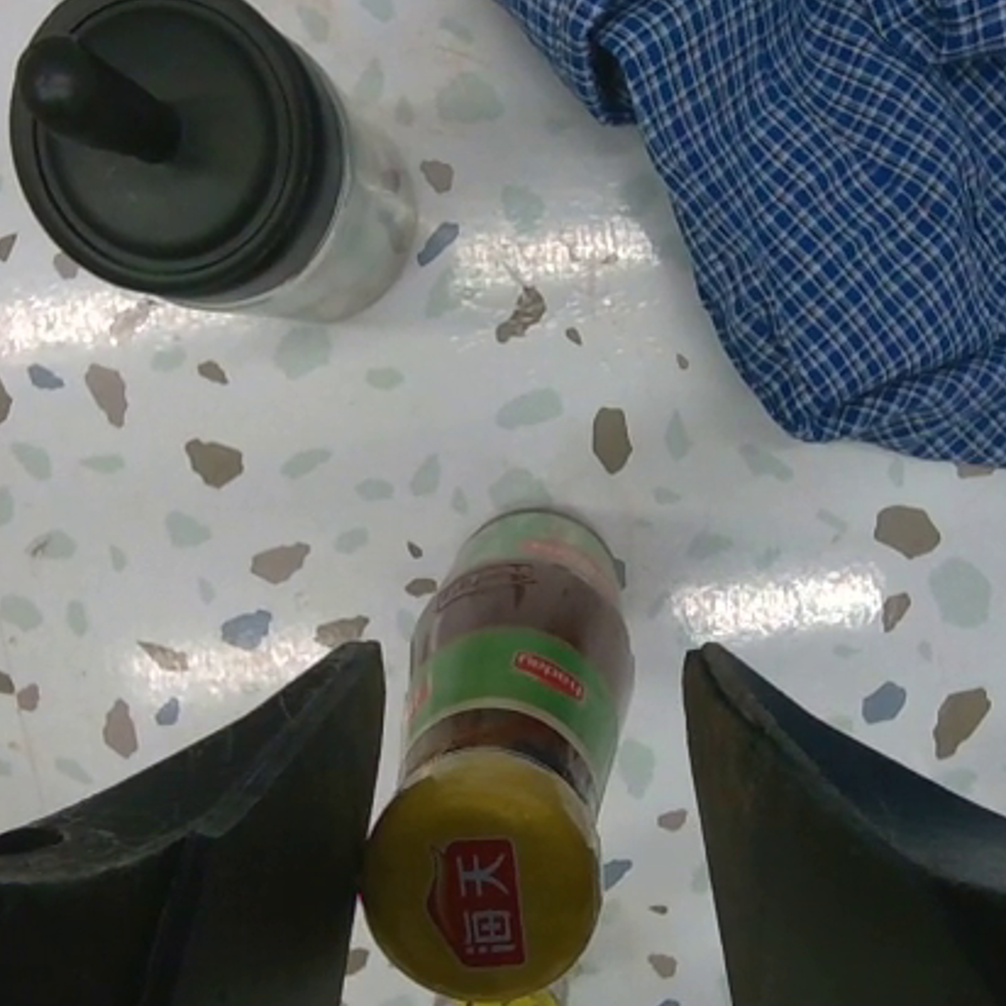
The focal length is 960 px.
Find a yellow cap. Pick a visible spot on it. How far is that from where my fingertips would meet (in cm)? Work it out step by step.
Where the fingertips would meet: at (530, 665), depth: about 14.9 cm
Yellow cap: at (479, 870), depth: about 12.6 cm
Forward = object depth - fingertip depth = 12.6 - 14.9 = -2.3 cm
Right of the fingertips: about -0.6 cm
Down from the fingertips: about 2.4 cm
Straight-line distance = sqrt(forward^2 + right^2 + down^2) = sqrt((-2.3)^2 + (-0.6)^2 + 2.4^2) = 3.4 cm
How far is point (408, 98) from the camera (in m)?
0.29
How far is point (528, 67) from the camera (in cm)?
28.4
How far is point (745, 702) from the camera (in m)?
0.12
